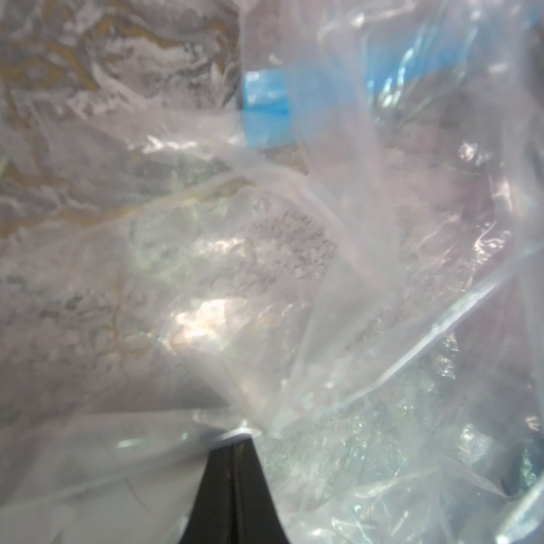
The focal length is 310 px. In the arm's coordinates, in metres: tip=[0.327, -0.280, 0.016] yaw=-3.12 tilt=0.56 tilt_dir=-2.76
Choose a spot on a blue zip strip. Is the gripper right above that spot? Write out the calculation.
Blue zip strip: at (265, 101)
Where the gripper would land: (229, 433)
Gap right in the picture ≈ 0.011 m
Gap up in the picture ≈ 0.091 m
Picture right, in the arm's axes = (cos(yaw), sin(yaw)) = (cos(-3.12), sin(-3.12)) = (-1.000, -0.022)
Picture up, in the arm's axes = (-sin(yaw), cos(yaw)) = (0.022, -1.000)
Move = gap right × picture right + gap up × picture up = 0.011 × (-1.000, -0.022) + 0.091 × (0.022, -1.000) = (-0.009, -0.091) m
Target = tip + move = (0.327, -0.280) + (-0.009, -0.091) = (0.318, -0.371) m
Length of the move = √((-0.009)² + (-0.091)²) = 0.091 m
Lined up (within 0.02 m)? 0.091 ≥ 0.02, so no
